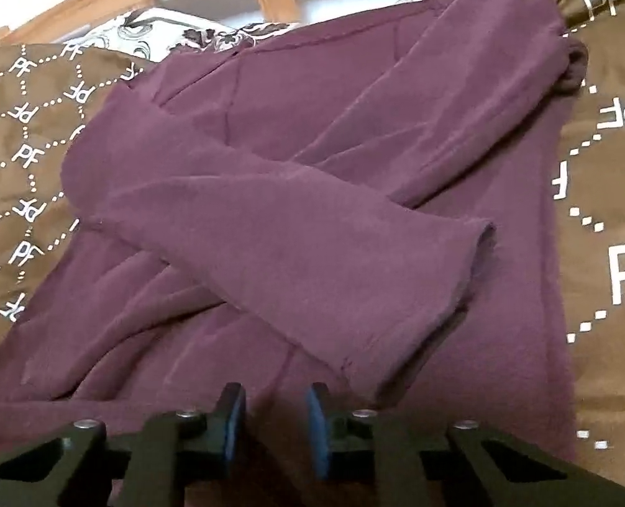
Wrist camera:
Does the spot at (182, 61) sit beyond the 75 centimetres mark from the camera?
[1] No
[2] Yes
1
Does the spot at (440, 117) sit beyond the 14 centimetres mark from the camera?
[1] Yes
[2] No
1
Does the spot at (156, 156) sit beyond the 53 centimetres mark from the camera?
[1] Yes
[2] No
2
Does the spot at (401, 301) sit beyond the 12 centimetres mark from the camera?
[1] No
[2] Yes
2
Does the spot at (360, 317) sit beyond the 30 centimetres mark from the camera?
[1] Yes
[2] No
2
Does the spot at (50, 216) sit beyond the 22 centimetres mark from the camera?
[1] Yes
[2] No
1
